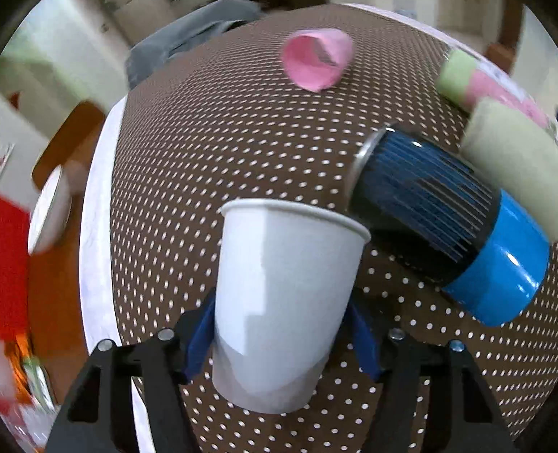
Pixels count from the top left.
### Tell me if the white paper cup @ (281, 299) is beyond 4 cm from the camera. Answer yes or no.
Yes.

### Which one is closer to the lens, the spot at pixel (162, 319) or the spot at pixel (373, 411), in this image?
Of the spot at pixel (162, 319) and the spot at pixel (373, 411), nearest the camera position is the spot at pixel (373, 411).

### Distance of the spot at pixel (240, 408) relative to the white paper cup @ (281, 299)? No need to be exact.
Going straight from the white paper cup @ (281, 299) to the spot at pixel (240, 408) covers 10 cm.

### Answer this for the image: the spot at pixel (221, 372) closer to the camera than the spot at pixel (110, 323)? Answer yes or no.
Yes.

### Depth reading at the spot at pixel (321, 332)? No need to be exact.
The spot at pixel (321, 332) appears at a camera distance of 8 cm.

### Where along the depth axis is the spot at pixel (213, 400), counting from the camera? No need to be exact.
Relative to the camera, the spot at pixel (213, 400) sits at a depth of 11 cm.

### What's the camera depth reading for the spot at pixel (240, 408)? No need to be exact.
Relative to the camera, the spot at pixel (240, 408) sits at a depth of 11 cm.

